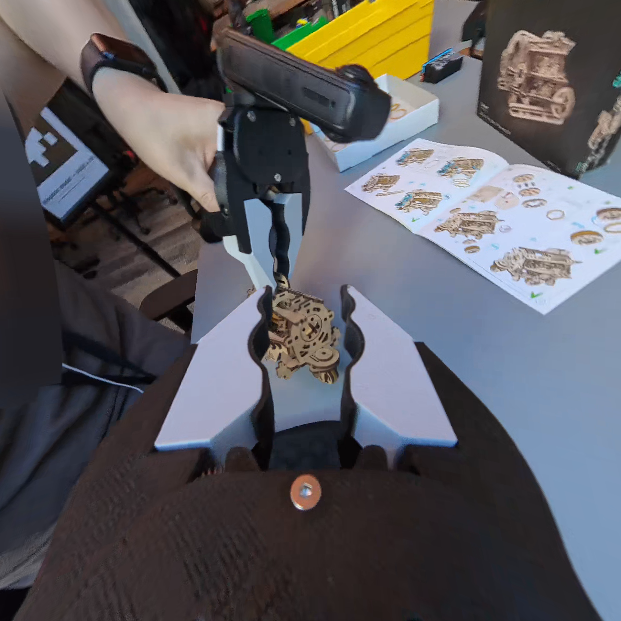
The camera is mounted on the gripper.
Find the depth of the spot at pixel 50,141. Give it in cm.
64 cm
Of the spot at pixel 405,309 and the spot at pixel 330,452, which has the smaller depth?
The spot at pixel 330,452
Depth reading at the spot at pixel 92,198? Give it in cm.
72 cm
depth check: the spot at pixel 217,346 vs the spot at pixel 601,390, which is farther
The spot at pixel 601,390
how far away is the spot at pixel 518,441 from the camera in this shot
Give it in cm.
18 cm
Let me check the distance from the spot at pixel 217,346 to the spot at pixel 405,309. Give it in cm.
21 cm
